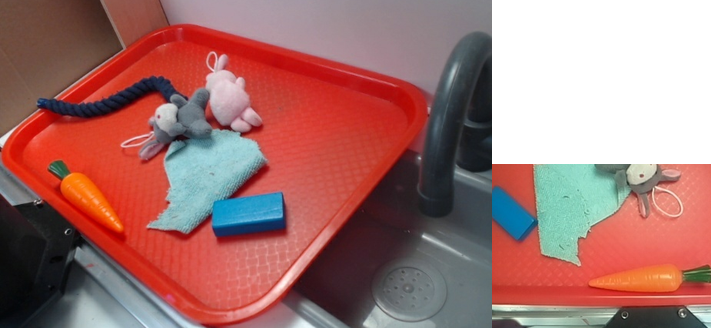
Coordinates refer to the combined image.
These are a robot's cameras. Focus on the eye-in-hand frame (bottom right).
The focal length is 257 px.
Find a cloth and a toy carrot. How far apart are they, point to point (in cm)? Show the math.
Cloth: at (569, 202), depth ≈ 27.6 cm
Toy carrot: at (646, 277), depth ≈ 25.7 cm
Gap across the image ≈ 11.3 cm
Depth gap = 27.6 − 25.7 = 1.9 cm
Total distance = √(gap across the image² + depth gap²) = √(11.3² + 1.9²) = 11.5 cm
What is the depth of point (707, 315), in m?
0.27
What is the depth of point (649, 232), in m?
0.28
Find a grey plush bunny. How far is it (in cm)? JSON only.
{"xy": [634, 166], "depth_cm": 25.3}
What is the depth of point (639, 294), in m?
0.26
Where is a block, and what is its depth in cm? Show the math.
Position in the image: (508, 212)
Edges: (498, 224), (518, 203)
Apparent size = √((518 − 498)² + (224 − 203)²) = 29 px
True size ≈ 3.0 cm
Distance from the camera = focal length × true size ÷ apparent size = 257 × 3.0 ÷ 29 = 26.6 cm
